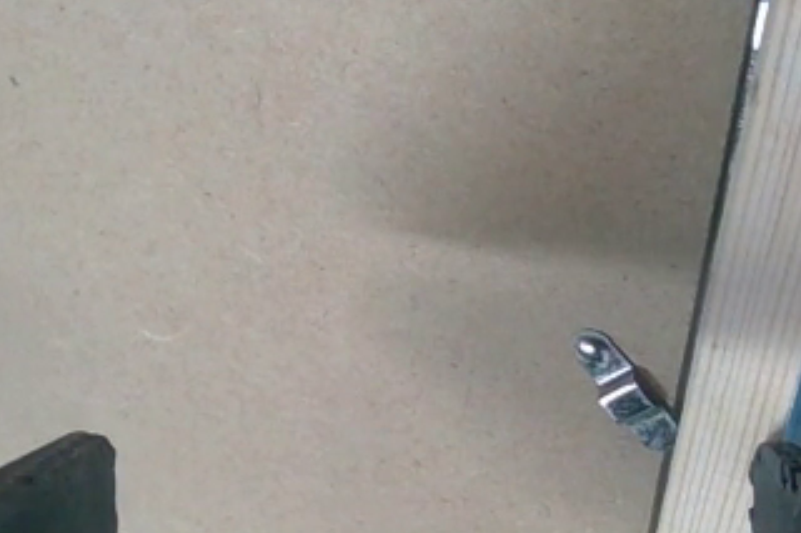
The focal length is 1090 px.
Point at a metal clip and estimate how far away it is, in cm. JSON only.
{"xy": [632, 401], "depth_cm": 17.6}
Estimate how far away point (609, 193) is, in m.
0.159
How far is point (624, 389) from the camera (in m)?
0.175
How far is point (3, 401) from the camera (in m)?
0.265
